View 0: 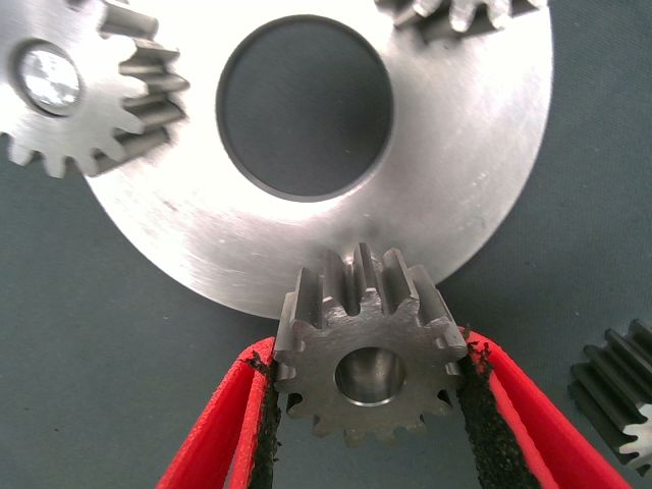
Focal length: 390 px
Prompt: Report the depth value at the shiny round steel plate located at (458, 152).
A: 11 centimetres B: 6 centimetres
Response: A

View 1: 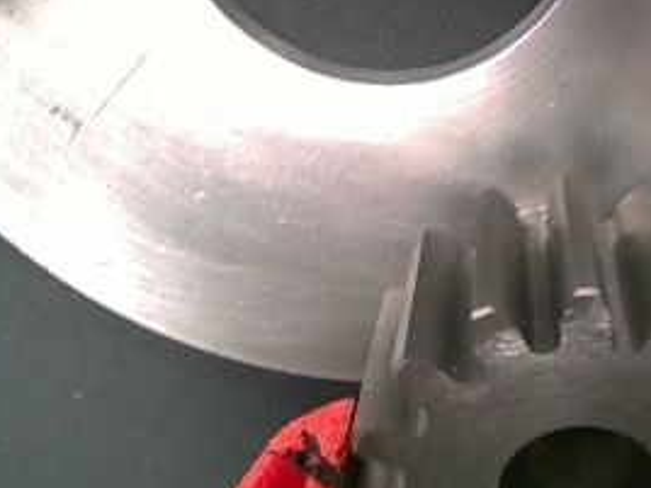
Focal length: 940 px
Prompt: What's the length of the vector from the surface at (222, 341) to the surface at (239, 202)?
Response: 2 centimetres.

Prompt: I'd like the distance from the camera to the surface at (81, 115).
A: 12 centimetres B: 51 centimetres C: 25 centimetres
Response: A

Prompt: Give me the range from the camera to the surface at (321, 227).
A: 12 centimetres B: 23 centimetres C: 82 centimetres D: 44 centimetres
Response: A

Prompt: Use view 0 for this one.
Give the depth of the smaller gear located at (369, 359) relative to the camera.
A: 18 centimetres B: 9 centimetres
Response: B

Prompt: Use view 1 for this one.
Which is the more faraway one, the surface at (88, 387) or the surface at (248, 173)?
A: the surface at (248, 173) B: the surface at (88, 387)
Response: B

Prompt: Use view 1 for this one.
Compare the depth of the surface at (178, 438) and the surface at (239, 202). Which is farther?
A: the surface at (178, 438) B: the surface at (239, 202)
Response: A

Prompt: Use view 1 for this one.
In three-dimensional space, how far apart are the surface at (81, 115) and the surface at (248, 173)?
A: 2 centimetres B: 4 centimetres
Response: A

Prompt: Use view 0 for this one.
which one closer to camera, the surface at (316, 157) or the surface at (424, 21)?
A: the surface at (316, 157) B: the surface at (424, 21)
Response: B

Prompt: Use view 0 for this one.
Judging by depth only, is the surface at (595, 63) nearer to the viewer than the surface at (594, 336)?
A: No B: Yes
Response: B

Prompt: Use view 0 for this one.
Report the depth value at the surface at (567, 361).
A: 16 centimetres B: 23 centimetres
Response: A

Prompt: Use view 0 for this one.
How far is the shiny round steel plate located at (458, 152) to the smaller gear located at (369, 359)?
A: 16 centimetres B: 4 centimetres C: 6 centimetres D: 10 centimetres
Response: C

